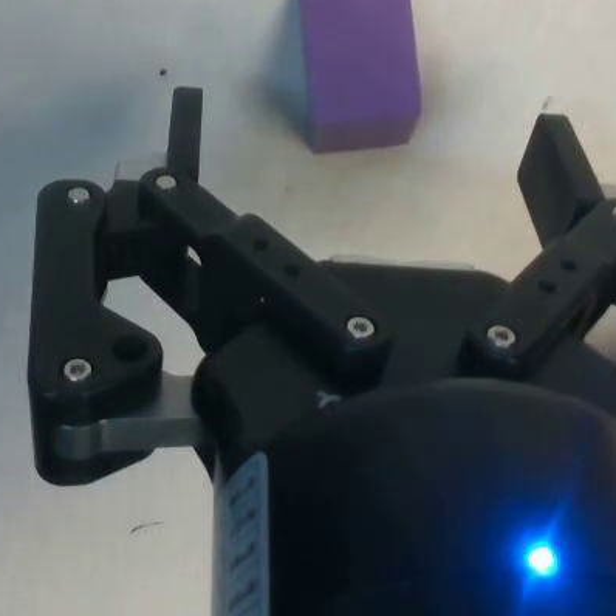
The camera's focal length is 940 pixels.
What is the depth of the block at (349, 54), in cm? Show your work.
Real size ≈ 2.9 cm
Edge pixels: (305, 58), (417, 49)
Apparent size = √((417 − 305)² + (58 − 49)²) = 112 px
Depth = focal length × real size / apparent size = 940 × 2.9 / 112 = 24.3 cm
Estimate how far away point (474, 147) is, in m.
0.292
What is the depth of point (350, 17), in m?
0.249
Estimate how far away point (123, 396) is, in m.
0.142
